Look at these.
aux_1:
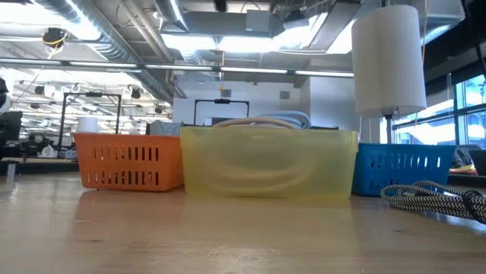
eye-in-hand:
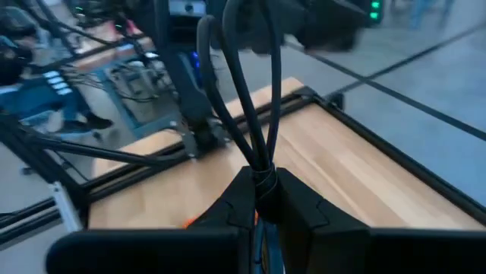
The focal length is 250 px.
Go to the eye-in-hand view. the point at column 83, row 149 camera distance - 22.7 in
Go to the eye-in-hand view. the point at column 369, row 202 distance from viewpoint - 19.8 in
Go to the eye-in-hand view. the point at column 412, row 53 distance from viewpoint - 96.7 in
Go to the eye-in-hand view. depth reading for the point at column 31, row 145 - 20.6 in
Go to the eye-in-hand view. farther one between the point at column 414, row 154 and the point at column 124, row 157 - the point at column 414, row 154
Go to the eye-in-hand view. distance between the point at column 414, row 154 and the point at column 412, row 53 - 56.7 in
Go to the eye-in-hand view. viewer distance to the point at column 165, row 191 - 25.1 in
